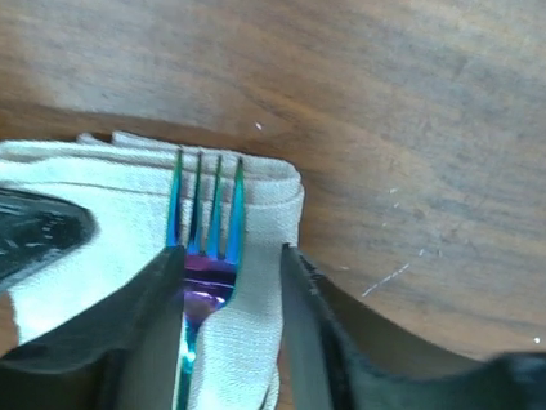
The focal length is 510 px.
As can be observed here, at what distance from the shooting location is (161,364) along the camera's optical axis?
0.107m

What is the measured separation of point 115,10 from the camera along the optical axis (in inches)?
5.61

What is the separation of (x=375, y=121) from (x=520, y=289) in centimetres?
7.5

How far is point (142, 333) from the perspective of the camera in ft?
0.280

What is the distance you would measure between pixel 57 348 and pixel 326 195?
0.104 m

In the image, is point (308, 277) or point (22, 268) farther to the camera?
point (22, 268)

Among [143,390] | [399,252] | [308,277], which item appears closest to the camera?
[143,390]

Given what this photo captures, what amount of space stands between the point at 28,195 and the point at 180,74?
0.056 meters

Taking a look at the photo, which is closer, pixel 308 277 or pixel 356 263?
pixel 308 277

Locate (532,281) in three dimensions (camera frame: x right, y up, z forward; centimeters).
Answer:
(8.4, -2.5, 17.0)

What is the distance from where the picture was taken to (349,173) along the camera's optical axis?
0.158 m

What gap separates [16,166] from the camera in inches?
5.45

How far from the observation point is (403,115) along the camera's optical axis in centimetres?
15.1

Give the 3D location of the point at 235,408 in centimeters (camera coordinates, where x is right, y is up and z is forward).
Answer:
(-1.3, -6.7, 16.9)

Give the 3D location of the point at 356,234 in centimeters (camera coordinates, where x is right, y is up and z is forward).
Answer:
(2.6, -0.9, 16.6)

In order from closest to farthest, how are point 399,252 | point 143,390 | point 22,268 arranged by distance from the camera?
point 143,390, point 22,268, point 399,252

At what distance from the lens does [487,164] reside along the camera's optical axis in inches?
6.11

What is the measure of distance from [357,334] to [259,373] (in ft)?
0.293

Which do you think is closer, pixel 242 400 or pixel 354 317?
pixel 354 317

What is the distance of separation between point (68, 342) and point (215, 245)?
2.93 inches

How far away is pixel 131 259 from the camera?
6.19 inches

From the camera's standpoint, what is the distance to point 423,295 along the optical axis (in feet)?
0.569

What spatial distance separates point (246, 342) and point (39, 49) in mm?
111
